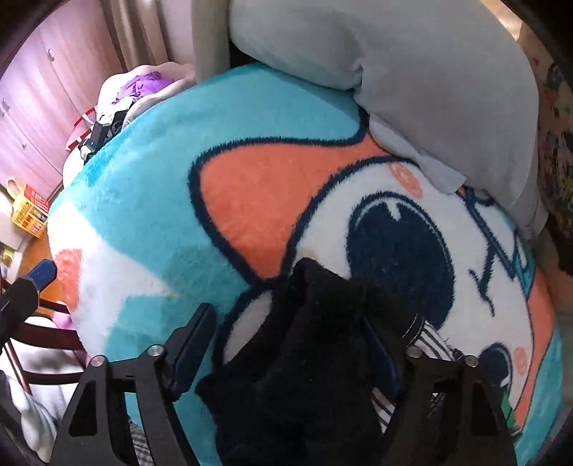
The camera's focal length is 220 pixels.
[request] Which is closer to the camera if you compare point (448, 126) and point (277, 66)?
[reply] point (448, 126)
[request] Next: depth of point (164, 98) minus depth of point (268, 242). Answer in meters.
[reply] approx. 0.298 m
[request] Q: distance between point (461, 173) and point (448, 126), in meters?
[reply] approx. 0.050 m
[request] I want to know how far point (280, 79) is from the camera. Answer in meters.
[reply] approx. 0.187 m
[request] Point (114, 208) — depth, in meters?
[reply] approx. 0.129 m
[request] the camera and point (461, 173) less than 0.24 m apart?
[reply] yes
